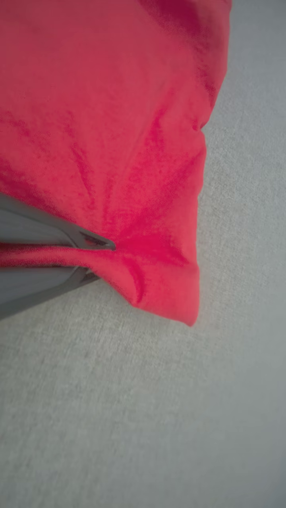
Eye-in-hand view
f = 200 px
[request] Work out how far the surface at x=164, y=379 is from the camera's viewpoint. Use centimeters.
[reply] 11.2 cm
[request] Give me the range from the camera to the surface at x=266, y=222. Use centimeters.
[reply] 16.4 cm
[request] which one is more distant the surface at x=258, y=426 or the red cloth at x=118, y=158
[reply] The surface at x=258, y=426
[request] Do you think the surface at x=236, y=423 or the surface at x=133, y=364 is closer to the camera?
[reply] The surface at x=133, y=364
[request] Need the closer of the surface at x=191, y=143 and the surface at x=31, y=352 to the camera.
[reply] The surface at x=31, y=352
